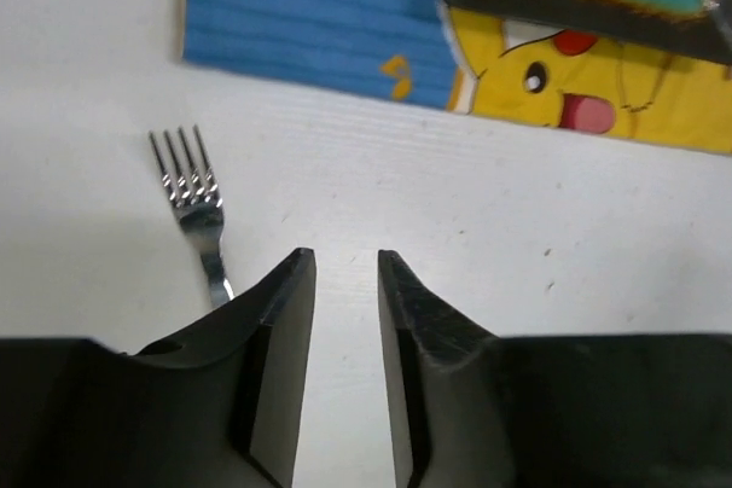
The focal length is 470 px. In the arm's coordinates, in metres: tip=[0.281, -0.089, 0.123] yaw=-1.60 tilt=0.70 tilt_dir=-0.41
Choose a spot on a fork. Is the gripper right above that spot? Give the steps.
Fork: pixel (193, 192)
Going straight down, the gripper lands at: (288, 187)
Gap right in the image ≈ -0.048 m
Gap up in the image ≈ 0.002 m
Image right, in the arm's axes = (cos(yaw), sin(yaw)) = (cos(-1.60), sin(-1.60)) = (-0.029, -1.000)
Image up, in the arm's axes = (-sin(yaw), cos(yaw)) = (1.000, -0.029)
Move = gap right × image right + gap up × image up = -0.048 × (-0.029, -1.000) + 0.002 × (1.000, -0.029) = (0.003, 0.048) m
Goal = tip + move = (0.281, -0.089) + (0.003, 0.048) = (0.284, -0.041) m
Distance to move = √(0.003² + 0.048²) = 0.048 m
Lined up (within 0.02 m)? 0.048 ≥ 0.02, so no
